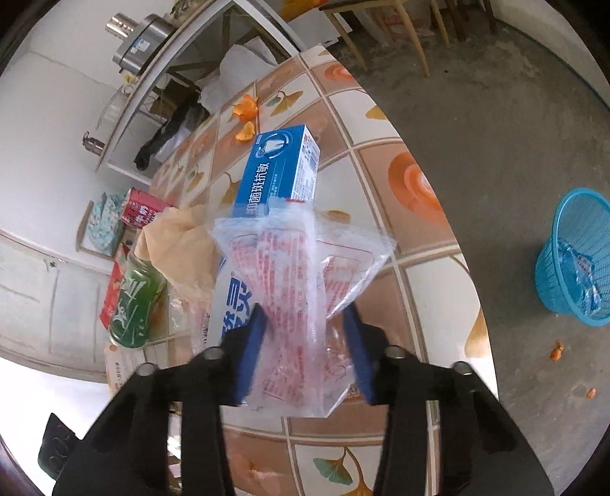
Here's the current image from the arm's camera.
<question>From the camera, how far is the point at (381,379)?</question>
<answer>Approx. 0.068 m.</answer>
<question>What depth would a depth sensor at the camera report for the point at (215,77)?</question>
<answer>Approx. 1.038 m.</answer>
<question>Pick the nearer of the point at (245,243) and the point at (190,169).</question>
<answer>The point at (245,243).</answer>
<question>Which of the two, the point at (437,272) or the point at (109,178), is further from the camera?</question>
<answer>The point at (109,178).</answer>
<question>the depth at the point at (357,422)?</question>
<answer>Approx. 0.108 m.</answer>
